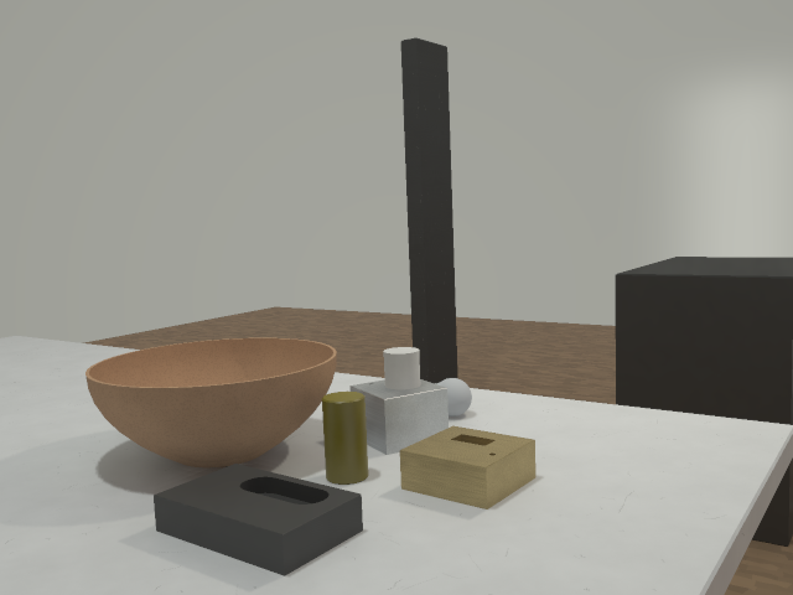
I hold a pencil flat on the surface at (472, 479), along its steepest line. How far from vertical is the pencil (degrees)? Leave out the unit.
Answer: 0
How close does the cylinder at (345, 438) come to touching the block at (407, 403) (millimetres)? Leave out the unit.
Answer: 49
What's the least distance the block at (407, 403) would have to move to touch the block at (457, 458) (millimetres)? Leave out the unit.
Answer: 55
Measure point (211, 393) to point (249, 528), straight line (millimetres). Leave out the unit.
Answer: 158
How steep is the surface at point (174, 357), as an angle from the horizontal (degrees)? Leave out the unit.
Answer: 79
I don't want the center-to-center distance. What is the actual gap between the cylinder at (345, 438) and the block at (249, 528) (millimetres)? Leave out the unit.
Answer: 63
